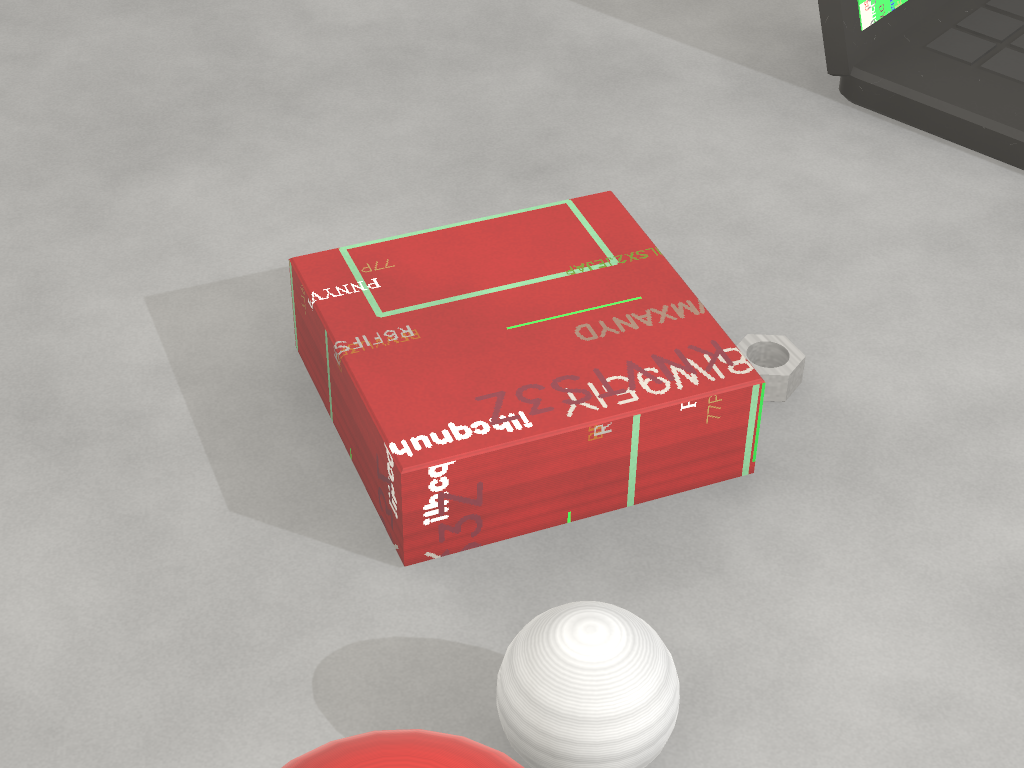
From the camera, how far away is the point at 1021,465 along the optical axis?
1.379 ft

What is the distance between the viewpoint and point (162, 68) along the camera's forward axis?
1.848ft

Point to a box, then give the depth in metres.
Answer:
(520, 373), 0.399 metres

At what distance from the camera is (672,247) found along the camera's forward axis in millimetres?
489

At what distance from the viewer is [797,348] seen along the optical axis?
44.1cm

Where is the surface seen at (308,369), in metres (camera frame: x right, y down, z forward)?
(-0.050, -0.004, 0.442)

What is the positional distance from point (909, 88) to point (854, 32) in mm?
25

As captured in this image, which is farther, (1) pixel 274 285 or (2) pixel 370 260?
(1) pixel 274 285

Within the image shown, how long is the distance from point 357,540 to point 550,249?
9.0 cm

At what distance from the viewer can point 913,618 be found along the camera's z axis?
15.02 inches

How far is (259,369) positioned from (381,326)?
0.048m

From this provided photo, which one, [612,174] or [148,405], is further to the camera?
[612,174]

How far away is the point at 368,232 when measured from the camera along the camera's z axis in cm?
49.3

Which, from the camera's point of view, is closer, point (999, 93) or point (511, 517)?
point (511, 517)

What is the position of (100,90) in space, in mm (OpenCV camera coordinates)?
(-127, -91, 552)

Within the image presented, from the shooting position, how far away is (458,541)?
392 mm

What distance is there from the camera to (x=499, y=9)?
59.7cm

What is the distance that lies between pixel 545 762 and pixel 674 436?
0.310 ft

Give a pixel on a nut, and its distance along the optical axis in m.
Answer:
[774, 363], 0.446 m
